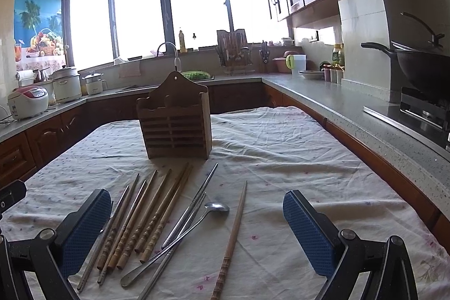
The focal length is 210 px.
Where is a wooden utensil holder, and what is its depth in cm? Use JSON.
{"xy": [173, 116], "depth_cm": 39.8}
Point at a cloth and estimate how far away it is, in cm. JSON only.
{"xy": [278, 149], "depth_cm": 40.4}
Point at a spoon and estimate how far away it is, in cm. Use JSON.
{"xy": [212, 207], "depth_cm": 25.7}
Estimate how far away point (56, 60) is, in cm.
183.2
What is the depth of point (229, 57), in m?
1.632
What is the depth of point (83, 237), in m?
0.072
